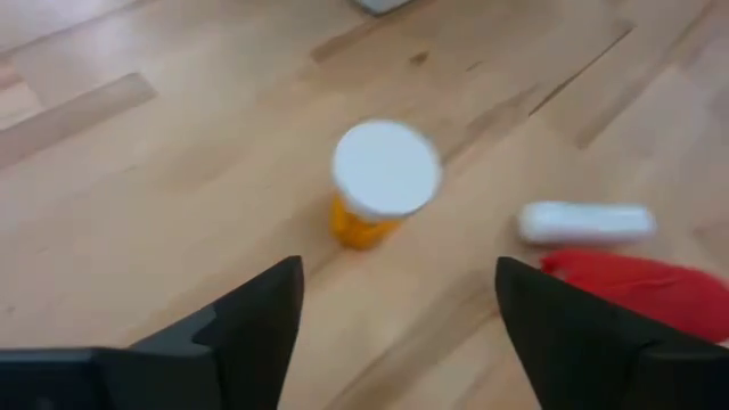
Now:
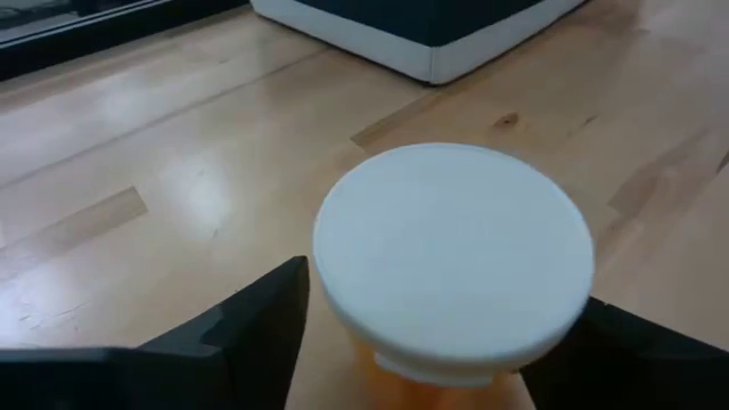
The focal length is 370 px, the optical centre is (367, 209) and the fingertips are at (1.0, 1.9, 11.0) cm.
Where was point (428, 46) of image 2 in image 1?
out of view
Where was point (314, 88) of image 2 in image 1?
out of view
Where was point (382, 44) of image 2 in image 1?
out of view
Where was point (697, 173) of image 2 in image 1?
[520, 114]
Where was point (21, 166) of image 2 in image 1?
[24, 32]
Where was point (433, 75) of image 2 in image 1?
[374, 3]
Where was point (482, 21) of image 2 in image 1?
out of view
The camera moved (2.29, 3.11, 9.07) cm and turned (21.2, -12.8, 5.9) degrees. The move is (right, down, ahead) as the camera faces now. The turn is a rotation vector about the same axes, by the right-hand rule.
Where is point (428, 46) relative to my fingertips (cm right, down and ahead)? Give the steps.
Match in image 1: out of view, so can't triangulate
Depth by eye ~ 19.9 cm
Right of the camera = (x - centre x) * depth / focal length = (428 - 367) * 19.9 / 370 = 3.3 cm
Down from the camera = (y - centre y) * depth / focal length = (46 - 209) * 19.9 / 370 = -8.8 cm
From the fingertips = (right, down, depth) - fingertips = (3.3, -8.8, 19.9) - (1.0, 1.9, 11.0) = (2.3, -10.7, 8.9) cm
Is that point where the fingertips would close? no
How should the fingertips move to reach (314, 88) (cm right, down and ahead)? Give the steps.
Match in image 1: out of view, so can't triangulate
Depth by eye ~ 23.4 cm
Right of the camera = (x - centre x) * depth / focal length = (314 - 367) * 23.4 / 370 = -3.4 cm
Down from the camera = (y - centre y) * depth / focal length = (88 - 209) * 23.4 / 370 = -7.7 cm
From the fingertips = (right, down, depth) - fingertips = (-3.4, -7.7, 23.4) - (1.0, 1.9, 11.0) = (-4.4, -9.6, 12.4) cm
Is that point where the fingertips would close? no
